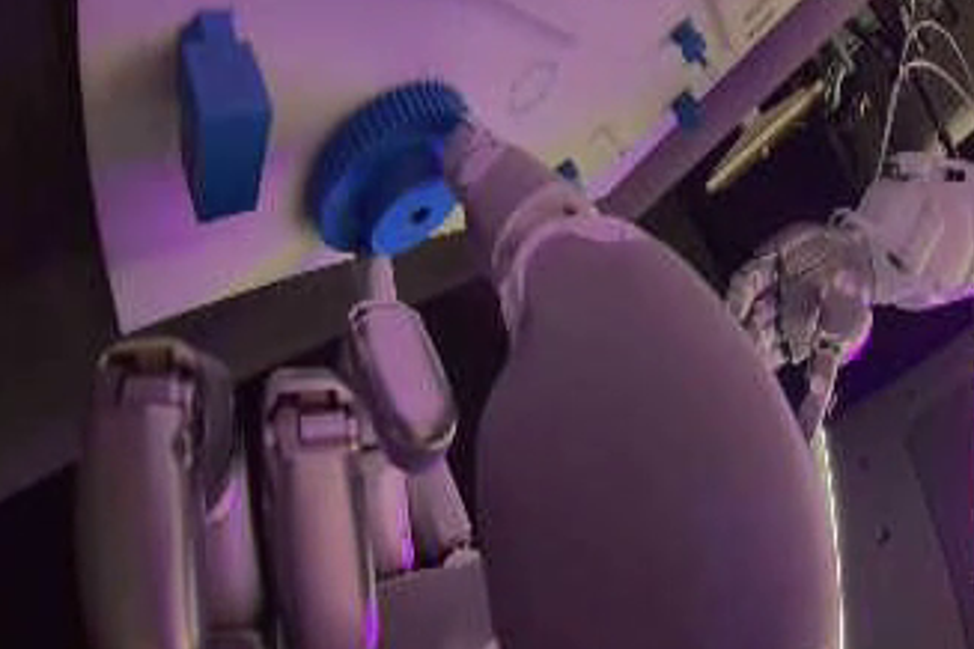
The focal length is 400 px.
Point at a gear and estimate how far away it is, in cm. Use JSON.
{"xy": [388, 171], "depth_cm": 11.3}
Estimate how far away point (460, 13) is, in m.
0.09
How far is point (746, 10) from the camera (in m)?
0.17
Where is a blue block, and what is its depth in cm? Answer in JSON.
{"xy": [227, 111], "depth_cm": 5.2}
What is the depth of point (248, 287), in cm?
13.5
